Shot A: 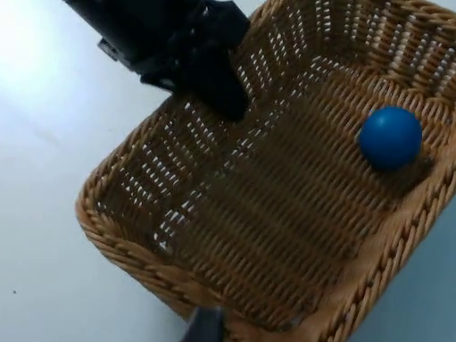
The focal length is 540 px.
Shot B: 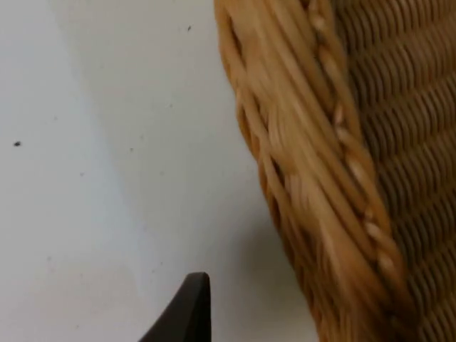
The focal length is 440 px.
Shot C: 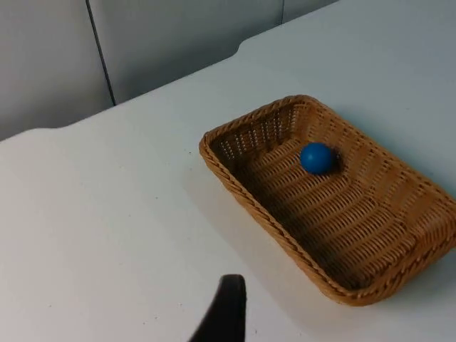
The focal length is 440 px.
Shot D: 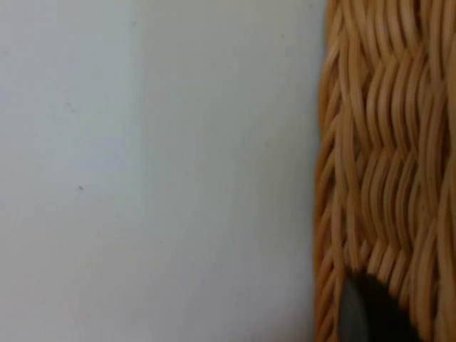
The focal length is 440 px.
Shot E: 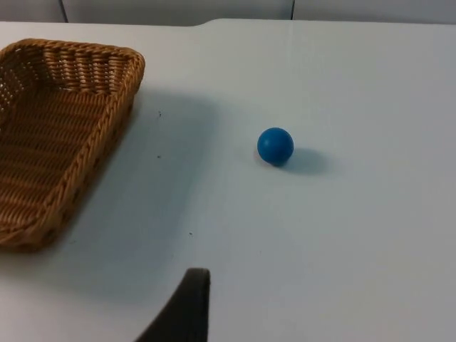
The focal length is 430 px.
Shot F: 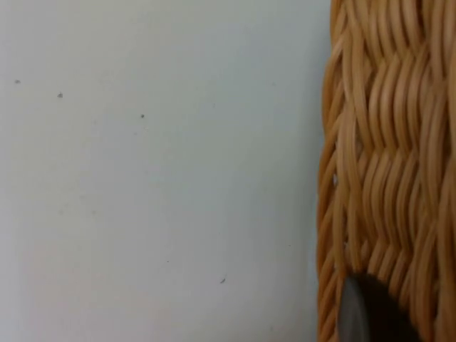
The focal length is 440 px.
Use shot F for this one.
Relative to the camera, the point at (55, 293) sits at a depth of seventeen centimetres.
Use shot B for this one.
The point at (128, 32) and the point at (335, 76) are seven centimetres apart.
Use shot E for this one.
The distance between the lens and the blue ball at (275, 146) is forty-eight centimetres.
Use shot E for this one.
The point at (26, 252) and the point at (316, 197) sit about thirty-one centimetres from each other.
